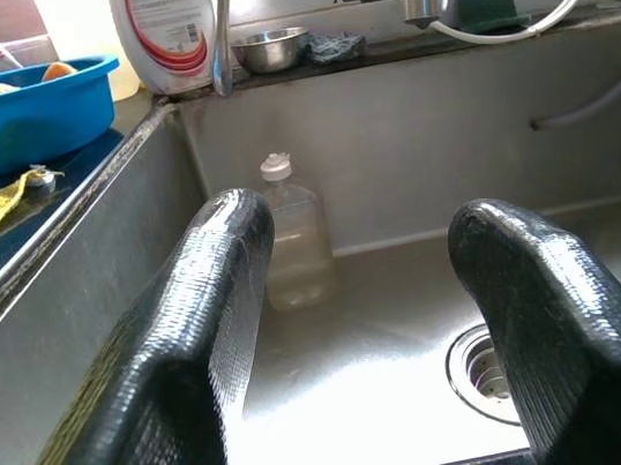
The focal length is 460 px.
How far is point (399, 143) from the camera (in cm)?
53.1
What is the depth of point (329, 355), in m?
0.452
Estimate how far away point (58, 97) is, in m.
0.315
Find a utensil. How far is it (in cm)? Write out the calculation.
Location: (277, 50)
Endpoints: (236, 58), (309, 44)
Apparent span = sqrt((309 - 236)^2 + (58 - 44)^2) = 74 px
True span ≈ 7.8 cm
Distance = focal length * true span / apparent span = 460 * 7.8 / 74 = 48.5 cm
